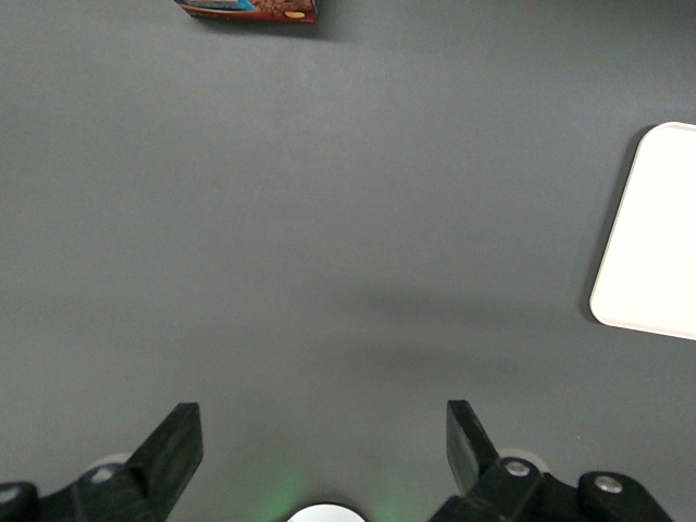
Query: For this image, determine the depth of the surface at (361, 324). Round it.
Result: 0.56 metres.
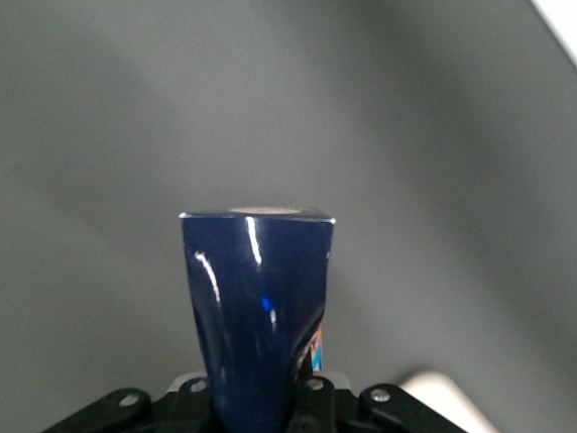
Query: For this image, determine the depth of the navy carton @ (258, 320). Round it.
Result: 0.10 metres.
